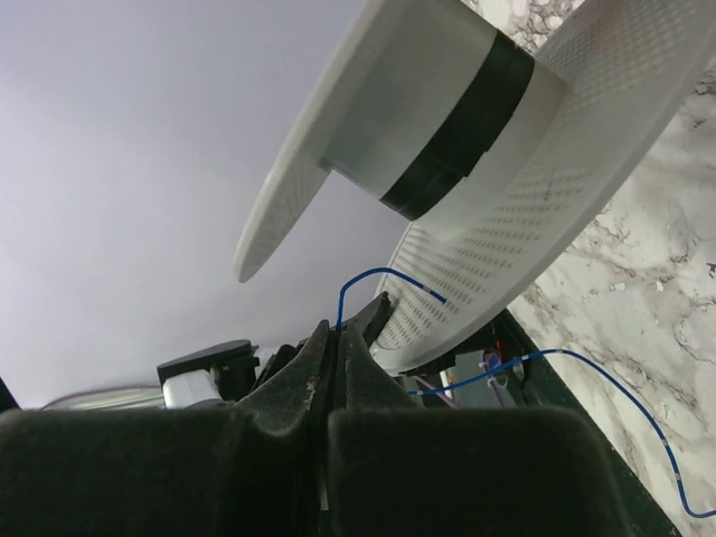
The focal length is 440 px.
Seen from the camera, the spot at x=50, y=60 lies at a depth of 62.0cm.
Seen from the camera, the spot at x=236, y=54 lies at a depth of 65.9cm.
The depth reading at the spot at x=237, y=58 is 66.1cm.
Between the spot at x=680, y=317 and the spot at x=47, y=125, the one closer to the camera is the spot at x=680, y=317.
